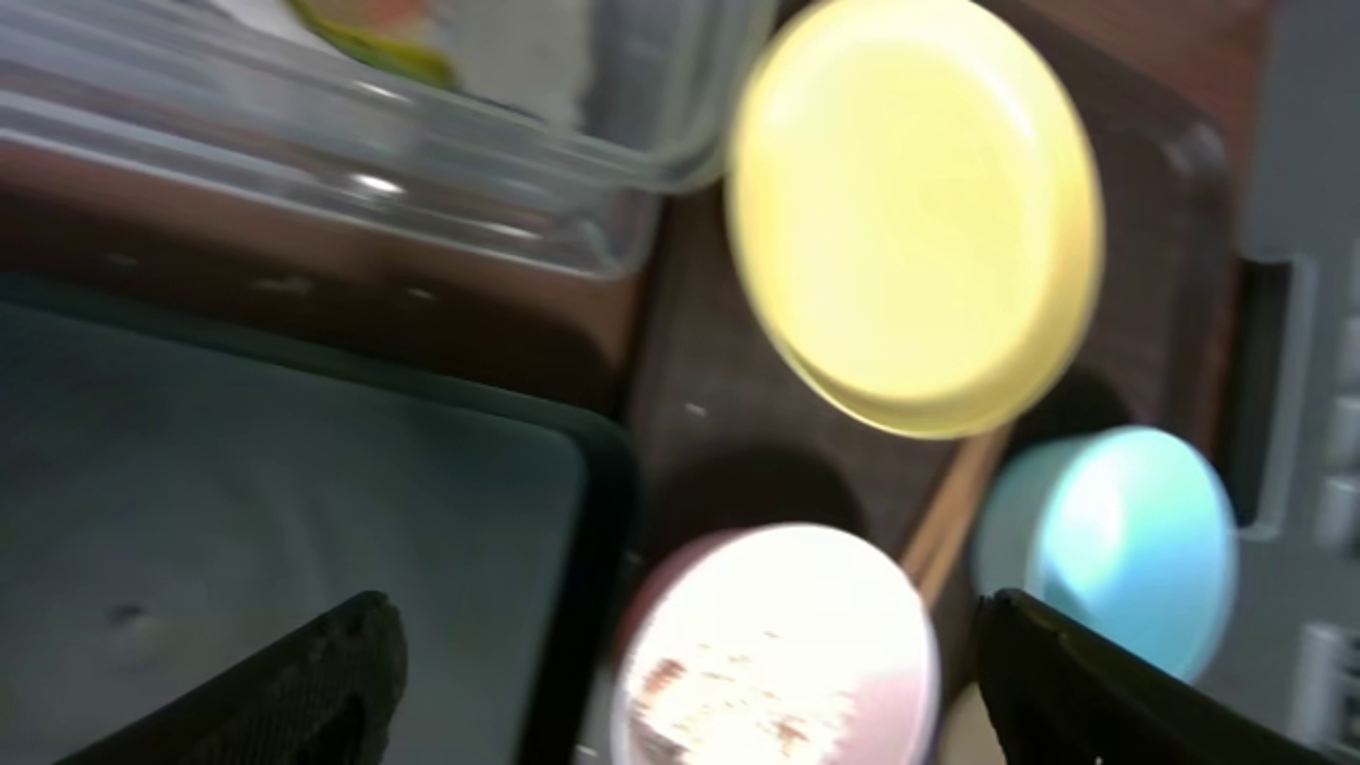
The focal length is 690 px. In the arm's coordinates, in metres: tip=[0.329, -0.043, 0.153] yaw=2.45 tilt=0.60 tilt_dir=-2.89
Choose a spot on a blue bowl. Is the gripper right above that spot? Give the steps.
Blue bowl: at (1108, 528)
Where the gripper would land: (513, 485)
Offset right in the picture ≈ 0.286 m
Offset up in the picture ≈ -0.030 m
Picture right, in the arm's axes = (cos(yaw), sin(yaw)) = (cos(2.45), sin(2.45)) = (-0.770, 0.638)
Picture up, in the arm's axes = (-sin(yaw), cos(yaw)) = (-0.638, -0.770)
Move = offset right * picture right + offset up * picture up = 0.286 * (-0.770, 0.638) + (-0.030) * (-0.638, -0.770) = (-0.201, 0.206) m
New position = tip + move = (0.329, -0.043) + (-0.201, 0.206) = (0.128, 0.163) m
Distance to move = sqrt((-0.201)^2 + 0.206^2) = 0.288 m
Lined up (within 0.02 m)? 0.288 >= 0.02, so no
